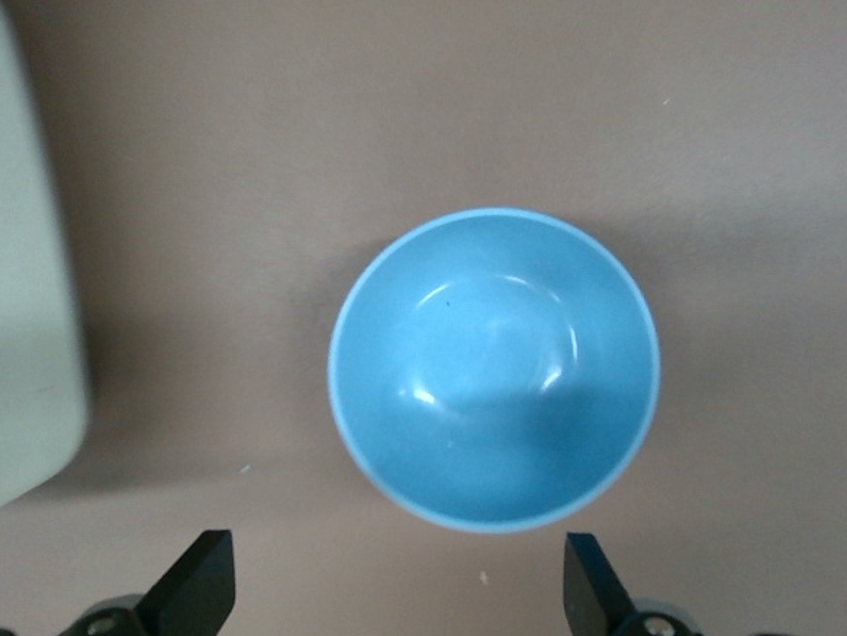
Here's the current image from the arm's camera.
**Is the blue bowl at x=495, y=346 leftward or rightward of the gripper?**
It's right for the blue bowl at x=495, y=346.

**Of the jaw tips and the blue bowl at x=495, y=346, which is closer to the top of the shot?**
The blue bowl at x=495, y=346 is closer to the top edge than the jaw tips.

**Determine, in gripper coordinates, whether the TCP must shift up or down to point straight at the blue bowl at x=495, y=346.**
It's up in the gripper's frame.

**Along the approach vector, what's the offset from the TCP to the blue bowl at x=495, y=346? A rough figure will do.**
The blue bowl at x=495, y=346: 12 cm.

